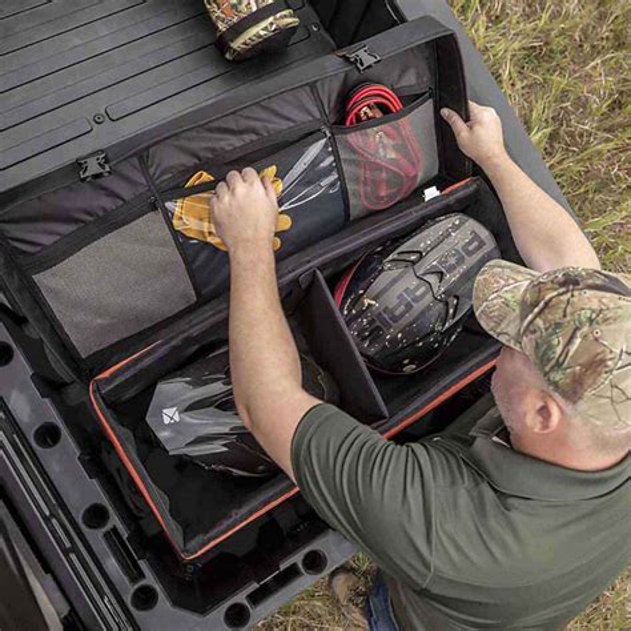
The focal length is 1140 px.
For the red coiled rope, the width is 0.11 meters.
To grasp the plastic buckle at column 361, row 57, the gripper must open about 0.05 meters.
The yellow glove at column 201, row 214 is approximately 0.13 meters in width.
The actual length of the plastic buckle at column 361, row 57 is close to 0.07 meters.
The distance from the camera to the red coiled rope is 2.03 meters.
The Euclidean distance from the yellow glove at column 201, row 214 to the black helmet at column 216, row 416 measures 0.34 meters.
